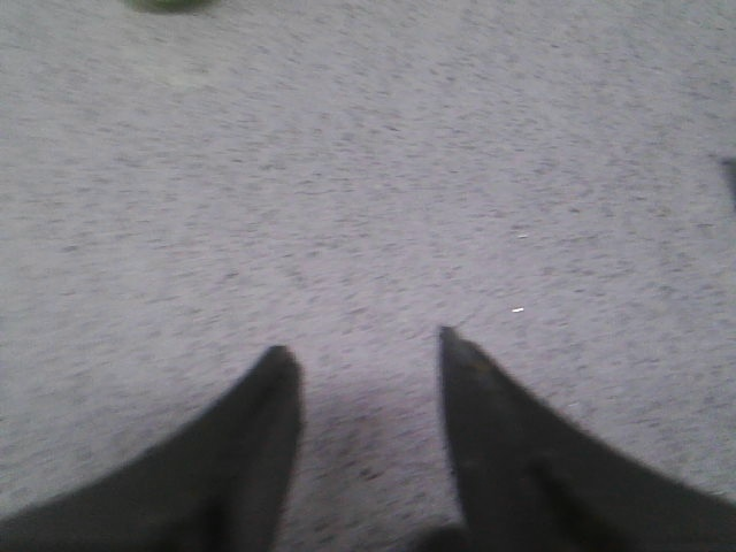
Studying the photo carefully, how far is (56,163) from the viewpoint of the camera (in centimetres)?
26.2

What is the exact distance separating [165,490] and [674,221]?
270 mm

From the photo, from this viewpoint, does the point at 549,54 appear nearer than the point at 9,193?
No

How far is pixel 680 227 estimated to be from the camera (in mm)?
270

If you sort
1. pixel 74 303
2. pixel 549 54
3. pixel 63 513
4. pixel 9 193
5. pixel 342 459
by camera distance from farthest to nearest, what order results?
pixel 549 54 > pixel 9 193 > pixel 74 303 > pixel 342 459 > pixel 63 513

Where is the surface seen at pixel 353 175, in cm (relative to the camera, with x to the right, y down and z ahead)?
(-0.7, -3.6, 27.2)

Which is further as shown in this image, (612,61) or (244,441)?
(612,61)

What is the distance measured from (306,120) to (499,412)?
22.7 centimetres

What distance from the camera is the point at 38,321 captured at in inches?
8.79

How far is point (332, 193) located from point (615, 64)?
0.618ft

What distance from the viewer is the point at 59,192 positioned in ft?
0.83

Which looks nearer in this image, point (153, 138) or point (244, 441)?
point (244, 441)

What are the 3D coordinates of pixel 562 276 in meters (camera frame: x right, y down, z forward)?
(0.086, 0.012, 0.252)

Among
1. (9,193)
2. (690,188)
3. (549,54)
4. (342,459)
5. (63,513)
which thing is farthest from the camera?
(549,54)

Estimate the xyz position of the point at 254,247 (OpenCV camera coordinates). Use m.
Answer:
(-0.050, -0.001, 0.247)

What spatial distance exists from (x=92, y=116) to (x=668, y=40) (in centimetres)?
32.7

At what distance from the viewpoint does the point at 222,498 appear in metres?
0.07

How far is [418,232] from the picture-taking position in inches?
10.14

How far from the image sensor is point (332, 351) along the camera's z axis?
226mm

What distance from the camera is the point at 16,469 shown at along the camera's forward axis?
19.5 cm

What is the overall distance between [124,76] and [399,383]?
0.21 metres

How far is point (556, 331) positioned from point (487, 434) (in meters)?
0.16

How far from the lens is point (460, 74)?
314mm
